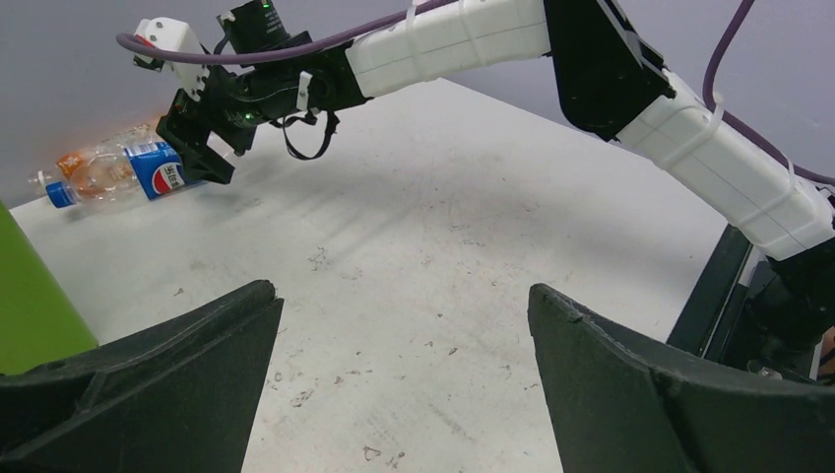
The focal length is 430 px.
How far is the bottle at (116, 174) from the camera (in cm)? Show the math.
Real span ~ 7.0 cm
Edges: (114, 148), (119, 200)
Span in the image = sqrt((119 - 114)**2 + (200 - 148)**2) = 52 px
Depth = focal length * real span / span in the image = 430 * 7.0 / 52 = 57.9 cm
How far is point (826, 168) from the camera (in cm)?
59.2
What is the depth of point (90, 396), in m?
0.065
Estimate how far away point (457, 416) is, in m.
0.372
